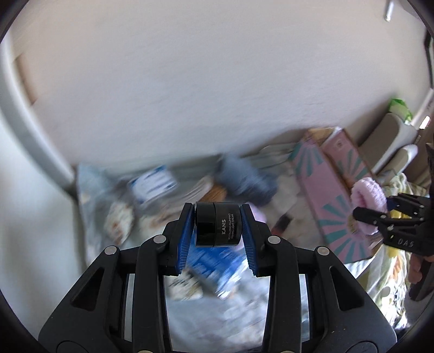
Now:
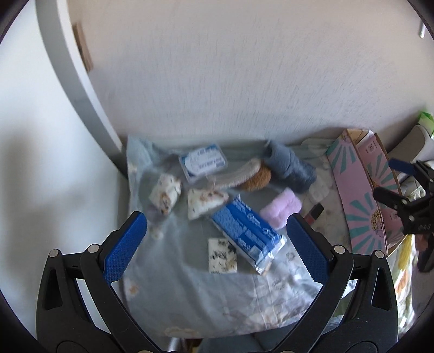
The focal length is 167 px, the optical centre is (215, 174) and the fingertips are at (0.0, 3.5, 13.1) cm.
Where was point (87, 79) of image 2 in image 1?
[33, 111]
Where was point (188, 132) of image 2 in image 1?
[136, 155]
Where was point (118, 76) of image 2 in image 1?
[63, 105]
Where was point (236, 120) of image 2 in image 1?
[181, 137]
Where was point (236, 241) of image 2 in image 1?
[194, 267]
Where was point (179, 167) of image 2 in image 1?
[129, 193]
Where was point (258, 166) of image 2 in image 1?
[210, 184]
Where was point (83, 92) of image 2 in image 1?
[30, 125]
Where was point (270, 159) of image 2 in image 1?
[220, 175]
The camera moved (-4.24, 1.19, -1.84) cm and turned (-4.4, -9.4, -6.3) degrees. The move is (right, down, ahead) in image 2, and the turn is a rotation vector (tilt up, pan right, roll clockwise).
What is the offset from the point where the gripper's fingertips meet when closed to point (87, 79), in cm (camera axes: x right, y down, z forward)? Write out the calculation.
Same point in image 1: (33, 111)
Lens distortion: too large to triangulate
Depth ≈ 15.9 cm
Right of the camera ≈ -18.6 cm
Down from the camera ≈ -13.8 cm
Offset = (right, down, depth) − fingertips = (-18.6, -13.8, 15.9) − (0.0, 3.5, 13.1) = (-18.6, -17.3, 2.8) cm
Would closing now pinch that exact spot? no
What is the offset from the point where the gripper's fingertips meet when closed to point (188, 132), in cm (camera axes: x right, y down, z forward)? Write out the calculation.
Same point in image 1: (136, 155)
Lens distortion: too large to triangulate
Depth ≈ 31.9 cm
Right of the camera ≈ -5.3 cm
Down from the camera ≈ -8.4 cm
Offset = (right, down, depth) − fingertips = (-5.3, -8.4, 31.9) − (0.0, 3.5, 13.1) = (-5.3, -11.9, 18.8) cm
Would closing now pinch that exact spot? no
